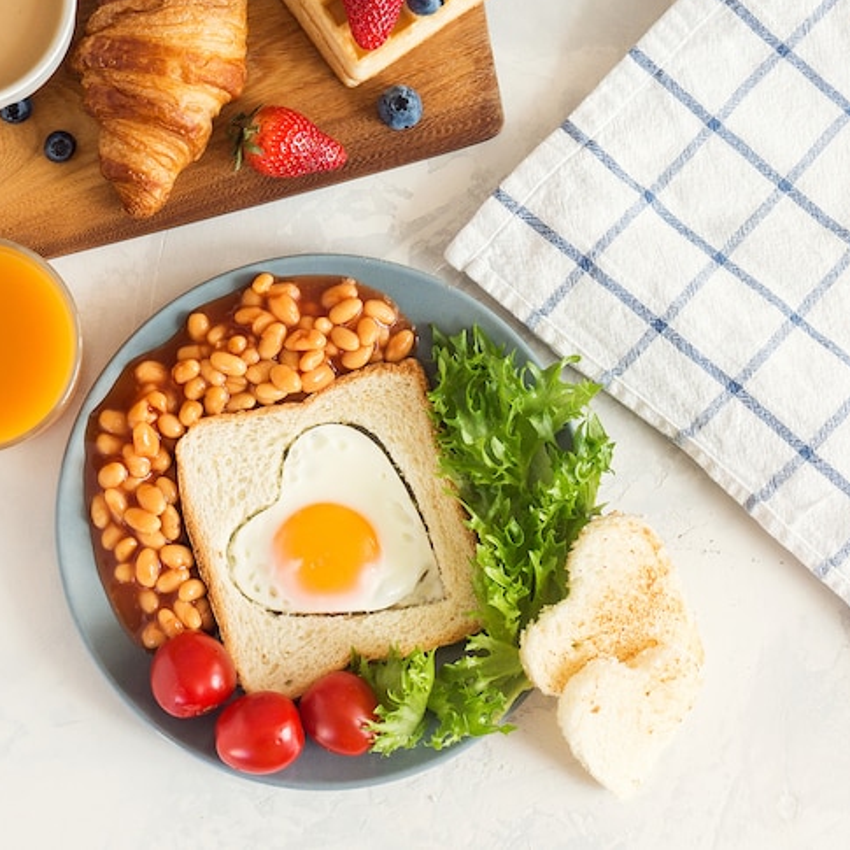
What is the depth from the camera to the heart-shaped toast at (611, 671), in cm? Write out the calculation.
Opposite edges: (609, 514), (622, 796)
Actual span across the line of sight ~ 12.0 cm
Span in the image = sqrt((622 - 609)**2 + (796 - 514)**2) = 282 px
Focal length ~ 1590 px
Depth = focal length * actual span / span in the image = 1590 * 12.0 / 282 = 67.7 cm
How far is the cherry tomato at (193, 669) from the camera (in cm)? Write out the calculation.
Opposite edges: (193, 631), (193, 718)
Actual span across the line of sight ~ 3.6 cm
Span in the image = 718 - 631 = 87 px
Depth = focal length * actual span / span in the image = 1590 * 3.6 / 87 = 65.8 cm
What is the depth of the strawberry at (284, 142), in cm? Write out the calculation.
Opposite edges: (235, 152), (346, 152)
Actual span across the line of sight ~ 4.7 cm
Span in the image = 346 - 235 = 111 px
Depth = focal length * actual span / span in the image = 1590 * 4.7 / 111 = 67.3 cm
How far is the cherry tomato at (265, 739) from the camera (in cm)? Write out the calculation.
Opposite edges: (214, 735), (305, 735)
Actual span across the line of sight ~ 3.8 cm
Span in the image = 305 - 214 = 91 px
Depth = focal length * actual span / span in the image = 1590 * 3.8 / 91 = 66.4 cm
